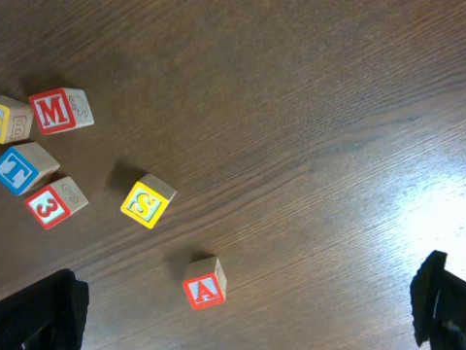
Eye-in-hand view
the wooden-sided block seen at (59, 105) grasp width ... 39 mm
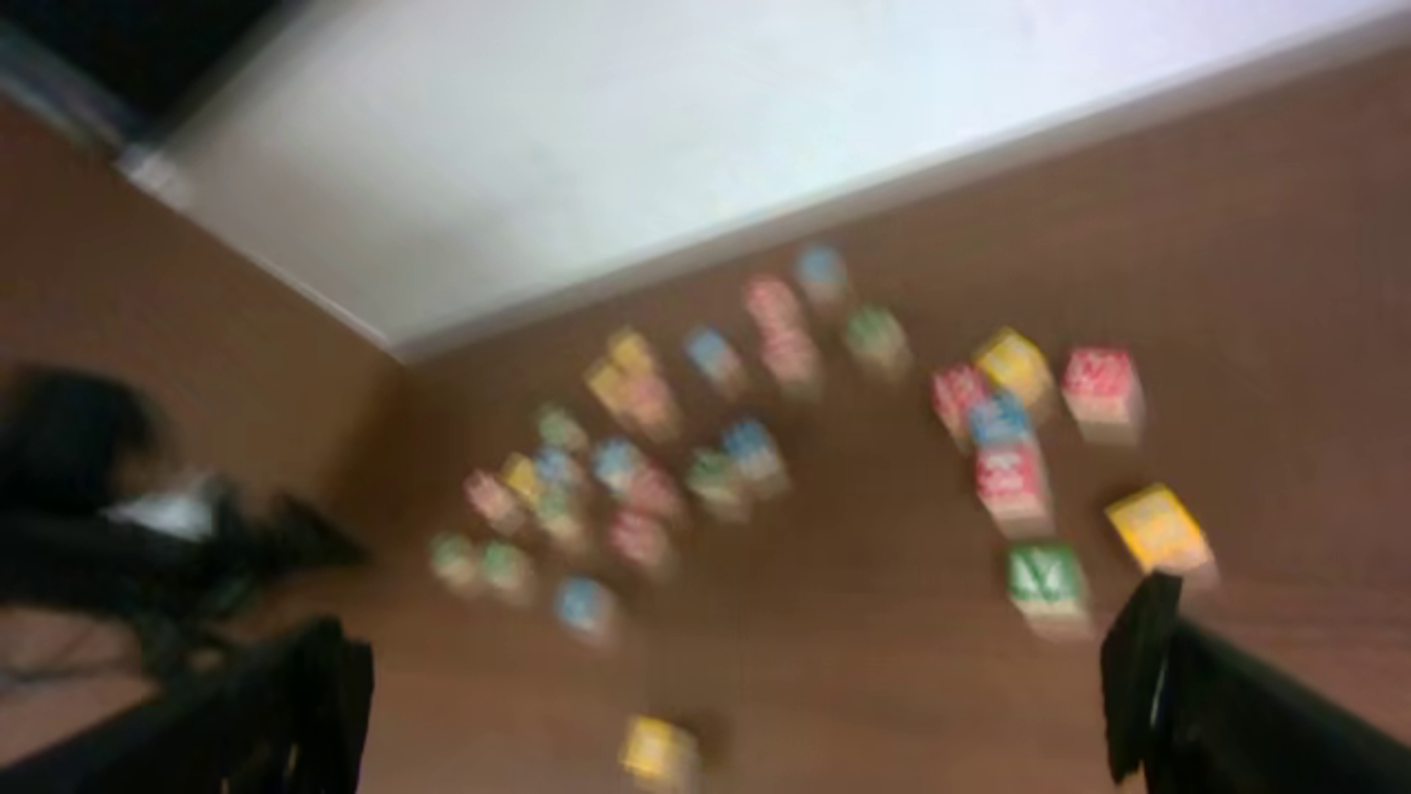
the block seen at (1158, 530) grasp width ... 34 mm
